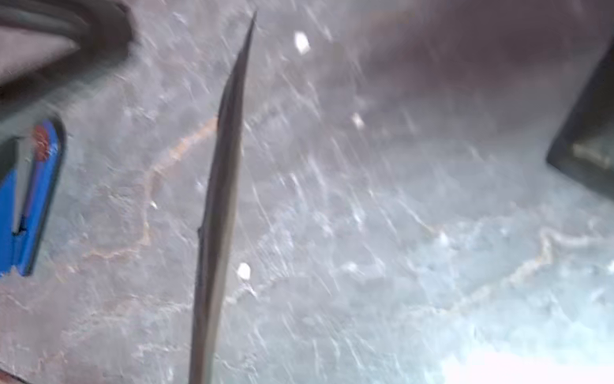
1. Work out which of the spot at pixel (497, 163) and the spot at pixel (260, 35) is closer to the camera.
the spot at pixel (497, 163)
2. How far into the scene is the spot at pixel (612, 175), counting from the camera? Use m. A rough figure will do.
0.18 m
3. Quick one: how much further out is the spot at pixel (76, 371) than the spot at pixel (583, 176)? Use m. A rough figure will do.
0.23 m
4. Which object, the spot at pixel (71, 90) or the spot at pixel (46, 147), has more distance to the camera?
the spot at pixel (46, 147)
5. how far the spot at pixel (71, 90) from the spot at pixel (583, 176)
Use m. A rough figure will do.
0.16 m
